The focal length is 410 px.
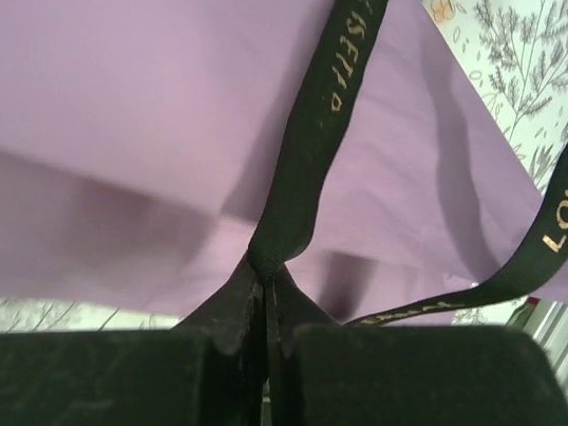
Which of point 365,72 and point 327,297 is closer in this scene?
point 365,72

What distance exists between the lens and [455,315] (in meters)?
0.280

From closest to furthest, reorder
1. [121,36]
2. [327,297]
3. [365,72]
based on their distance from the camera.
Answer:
[121,36] < [365,72] < [327,297]

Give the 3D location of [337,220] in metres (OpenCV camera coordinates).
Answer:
(0.023, 0.003, 0.183)

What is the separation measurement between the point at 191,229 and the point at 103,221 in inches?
1.48

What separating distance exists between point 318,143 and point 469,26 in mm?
158

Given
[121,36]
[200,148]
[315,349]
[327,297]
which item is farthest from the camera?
[327,297]

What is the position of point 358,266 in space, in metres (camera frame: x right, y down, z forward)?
(0.038, 0.028, 0.217)

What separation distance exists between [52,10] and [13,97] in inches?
1.17

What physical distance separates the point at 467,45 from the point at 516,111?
0.059m

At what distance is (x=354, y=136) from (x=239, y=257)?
0.255 ft

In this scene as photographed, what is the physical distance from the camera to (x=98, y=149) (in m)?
0.136

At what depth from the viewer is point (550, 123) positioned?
0.290 metres

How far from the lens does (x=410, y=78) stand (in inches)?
7.60

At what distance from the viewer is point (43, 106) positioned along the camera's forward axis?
0.125m

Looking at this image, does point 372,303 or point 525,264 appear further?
point 372,303

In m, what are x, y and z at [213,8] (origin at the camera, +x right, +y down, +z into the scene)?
(-0.026, -0.074, 0.148)

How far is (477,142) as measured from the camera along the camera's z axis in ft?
0.694

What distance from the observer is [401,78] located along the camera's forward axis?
190 millimetres

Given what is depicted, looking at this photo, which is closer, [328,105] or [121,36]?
[121,36]

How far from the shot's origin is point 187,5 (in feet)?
0.466

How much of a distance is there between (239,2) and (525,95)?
0.214 meters

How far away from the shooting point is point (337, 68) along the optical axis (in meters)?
0.168
